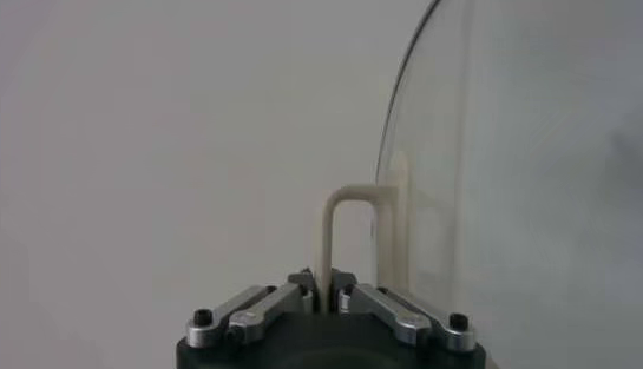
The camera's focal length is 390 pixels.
Operator: I want to know how far the surface at <267, 229> is from the camera. Answer in m.
Robot: The depth is 0.556 m.
Operator: Let me know whether the surface at <20, 13> is farther from the camera than 0.3 m.
Robot: Yes
Operator: Distance of the surface at <74, 213> from camera < 0.77 m?
Robot: Yes
Operator: Estimate how far from the lens the surface at <408, 14> is. Answer in m.
Robot: The surface at <408, 14> sits about 0.536 m away.
Operator: Looking at this photo, what's the depth of the surface at <163, 87> in m?
Robot: Depth: 0.534 m.
Operator: What depth would a depth sensor at the camera report for the surface at <149, 35> in m?
Robot: Close to 0.527 m.
Operator: How far away does the surface at <96, 256> sit from the point where this was shot in m?
Robot: It's 0.553 m away.
Operator: Between the surface at <74, 213> and the surface at <267, 229>, what's the distance in m?
Robot: About 0.281 m apart.
